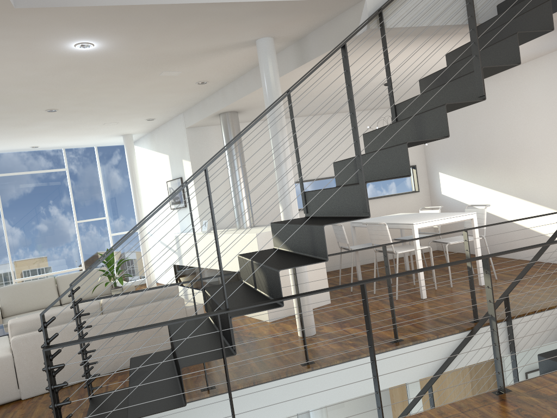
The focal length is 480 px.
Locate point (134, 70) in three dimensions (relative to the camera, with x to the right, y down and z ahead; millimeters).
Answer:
(-1236, -1297, 4141)

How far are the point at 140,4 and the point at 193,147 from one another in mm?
3439

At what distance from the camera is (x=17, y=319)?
3448 millimetres

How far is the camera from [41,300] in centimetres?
583

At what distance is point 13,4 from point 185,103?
307 centimetres

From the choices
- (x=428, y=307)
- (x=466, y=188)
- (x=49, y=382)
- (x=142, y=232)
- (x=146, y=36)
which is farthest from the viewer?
(x=142, y=232)

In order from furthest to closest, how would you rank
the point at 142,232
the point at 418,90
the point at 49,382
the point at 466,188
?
1. the point at 142,232
2. the point at 466,188
3. the point at 418,90
4. the point at 49,382

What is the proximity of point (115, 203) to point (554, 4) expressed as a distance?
276 inches

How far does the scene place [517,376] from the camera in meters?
3.61

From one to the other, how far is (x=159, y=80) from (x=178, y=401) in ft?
10.9

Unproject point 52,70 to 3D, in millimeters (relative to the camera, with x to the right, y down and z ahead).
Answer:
(-1794, -1199, 3829)

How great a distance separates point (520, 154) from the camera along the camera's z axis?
549 centimetres

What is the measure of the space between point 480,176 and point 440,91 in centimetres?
375

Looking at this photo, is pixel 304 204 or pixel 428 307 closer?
pixel 304 204

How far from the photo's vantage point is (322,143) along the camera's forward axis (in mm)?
6783

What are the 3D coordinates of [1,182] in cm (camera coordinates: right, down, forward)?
(-418, -59, 727)

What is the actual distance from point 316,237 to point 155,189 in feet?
18.6

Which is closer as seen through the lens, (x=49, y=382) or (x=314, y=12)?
(x=49, y=382)

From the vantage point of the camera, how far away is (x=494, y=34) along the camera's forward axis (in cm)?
300

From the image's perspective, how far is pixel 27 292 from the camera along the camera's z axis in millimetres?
5813

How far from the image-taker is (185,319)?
2003mm

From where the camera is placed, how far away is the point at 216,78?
480 cm

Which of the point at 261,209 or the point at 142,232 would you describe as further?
the point at 142,232
